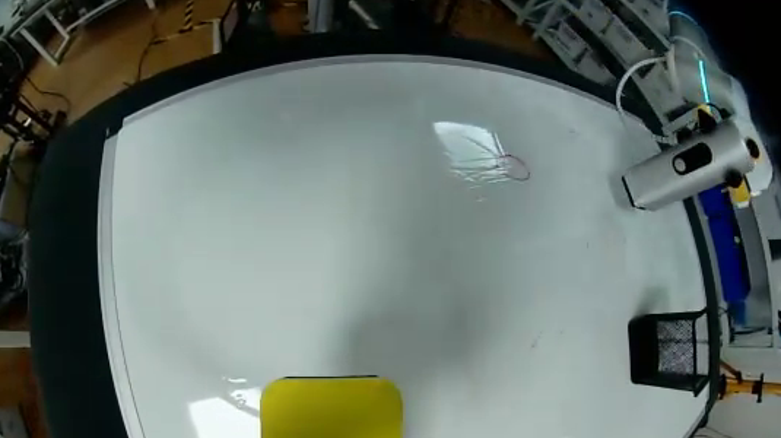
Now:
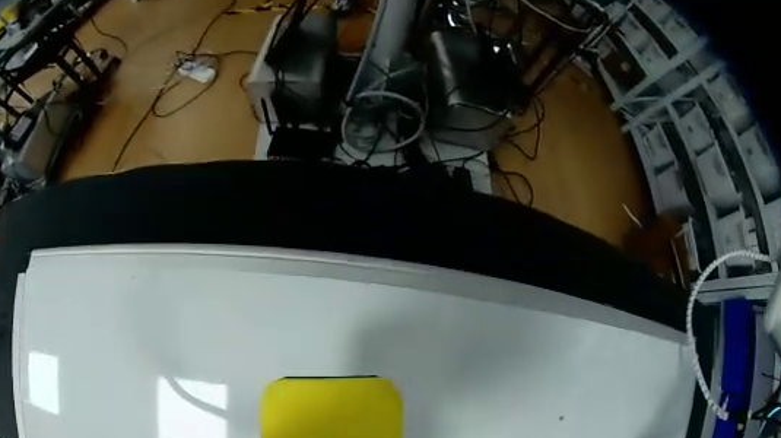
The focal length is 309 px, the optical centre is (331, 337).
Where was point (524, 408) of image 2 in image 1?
[547, 121]
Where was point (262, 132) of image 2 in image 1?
hidden
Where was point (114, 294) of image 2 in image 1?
[249, 93]
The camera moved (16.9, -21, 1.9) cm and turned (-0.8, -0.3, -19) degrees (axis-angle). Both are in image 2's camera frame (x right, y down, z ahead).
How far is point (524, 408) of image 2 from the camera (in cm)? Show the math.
In image 1: (547, 121)
Lens distortion: too large to triangulate
Estimated depth: about 19.7 cm
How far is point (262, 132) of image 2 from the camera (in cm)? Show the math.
In image 1: hidden, so can't triangulate
Estimated depth: about 90.9 cm
